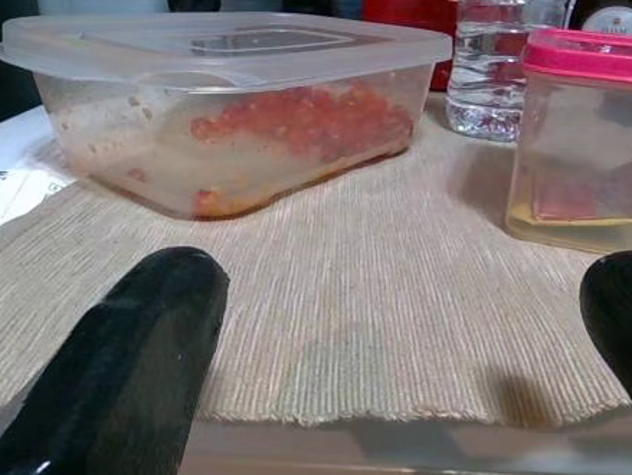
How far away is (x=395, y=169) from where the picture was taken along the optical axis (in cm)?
27.3

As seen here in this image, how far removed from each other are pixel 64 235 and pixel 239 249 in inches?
2.26

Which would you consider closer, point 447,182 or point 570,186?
point 570,186

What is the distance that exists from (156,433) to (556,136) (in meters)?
0.166

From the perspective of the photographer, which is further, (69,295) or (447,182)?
(447,182)

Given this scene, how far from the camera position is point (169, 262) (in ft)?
0.298

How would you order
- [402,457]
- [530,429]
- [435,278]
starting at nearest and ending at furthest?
[530,429] → [402,457] → [435,278]

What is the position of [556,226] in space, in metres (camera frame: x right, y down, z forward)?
(0.086, -0.004, 0.205)

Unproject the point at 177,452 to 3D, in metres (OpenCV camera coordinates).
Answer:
(-0.019, 0.029, 0.082)

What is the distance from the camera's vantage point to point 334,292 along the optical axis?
0.568 feet

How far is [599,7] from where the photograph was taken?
0.515 meters

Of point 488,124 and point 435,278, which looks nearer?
point 435,278

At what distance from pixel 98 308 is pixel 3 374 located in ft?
0.259

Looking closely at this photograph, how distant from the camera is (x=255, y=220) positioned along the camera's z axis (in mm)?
216

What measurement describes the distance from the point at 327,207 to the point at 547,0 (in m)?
0.181

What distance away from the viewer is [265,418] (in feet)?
0.427

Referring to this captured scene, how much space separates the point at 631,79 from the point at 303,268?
117 mm

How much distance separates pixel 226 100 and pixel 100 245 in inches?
2.43

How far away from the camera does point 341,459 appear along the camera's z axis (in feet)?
0.531

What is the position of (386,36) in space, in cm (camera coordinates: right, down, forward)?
(3.7, -10.5, 30.4)

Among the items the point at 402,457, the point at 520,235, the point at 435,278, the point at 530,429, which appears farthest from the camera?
the point at 520,235

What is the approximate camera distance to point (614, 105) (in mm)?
180

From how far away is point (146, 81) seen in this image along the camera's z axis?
0.594ft
